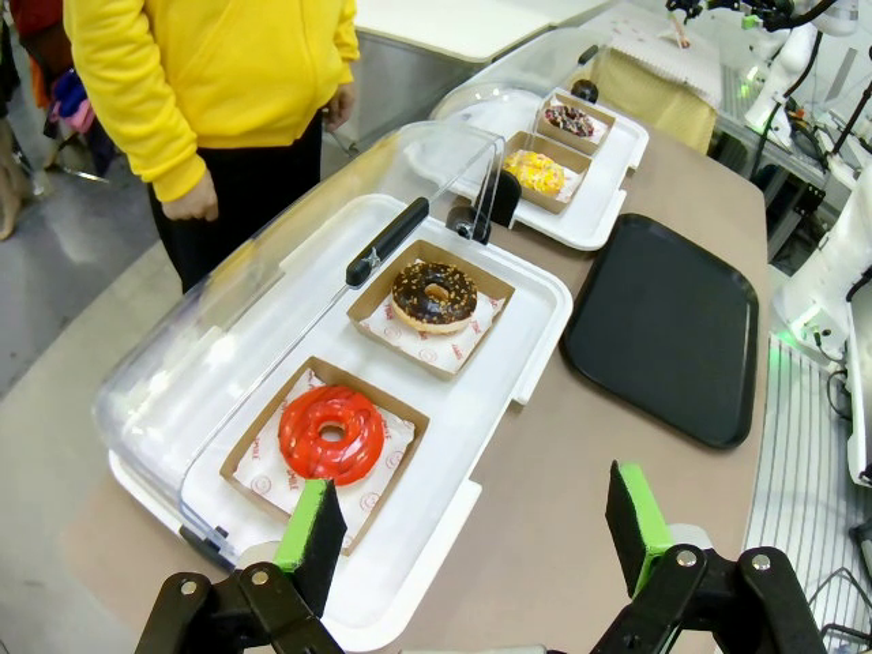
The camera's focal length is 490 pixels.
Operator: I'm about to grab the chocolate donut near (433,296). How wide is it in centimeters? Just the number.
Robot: 8.9
